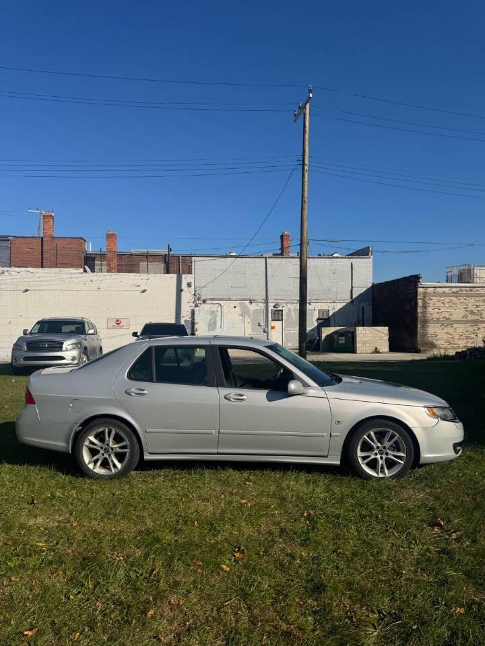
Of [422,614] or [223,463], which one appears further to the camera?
[223,463]

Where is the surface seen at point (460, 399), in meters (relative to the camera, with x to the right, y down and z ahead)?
(4.16, 1.46, 10.15)

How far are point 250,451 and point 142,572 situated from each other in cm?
200

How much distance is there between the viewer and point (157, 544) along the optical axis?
379 centimetres

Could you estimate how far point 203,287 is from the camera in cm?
3881

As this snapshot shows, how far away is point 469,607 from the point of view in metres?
3.06

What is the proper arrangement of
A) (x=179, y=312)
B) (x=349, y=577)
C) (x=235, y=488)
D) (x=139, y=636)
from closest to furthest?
(x=139, y=636) < (x=349, y=577) < (x=235, y=488) < (x=179, y=312)

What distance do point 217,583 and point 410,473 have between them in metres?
2.76

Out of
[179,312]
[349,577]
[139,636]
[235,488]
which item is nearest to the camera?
[139,636]

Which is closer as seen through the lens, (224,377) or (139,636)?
(139,636)

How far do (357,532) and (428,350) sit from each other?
28.2 m

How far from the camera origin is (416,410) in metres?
5.25

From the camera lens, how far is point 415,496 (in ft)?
15.5

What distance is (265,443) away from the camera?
522 cm

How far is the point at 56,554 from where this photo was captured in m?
3.67

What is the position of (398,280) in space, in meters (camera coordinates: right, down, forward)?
(9.96, -2.69, 33.97)

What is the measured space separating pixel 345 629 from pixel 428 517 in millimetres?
1679

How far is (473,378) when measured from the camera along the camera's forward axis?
1337 centimetres

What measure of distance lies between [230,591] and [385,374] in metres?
12.8

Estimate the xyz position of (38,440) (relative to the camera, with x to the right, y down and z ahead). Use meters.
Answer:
(-2.08, 1.20, 5.43)

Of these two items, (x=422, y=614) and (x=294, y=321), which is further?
(x=294, y=321)

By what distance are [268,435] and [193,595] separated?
2.17 m

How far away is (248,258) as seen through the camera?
3903 cm
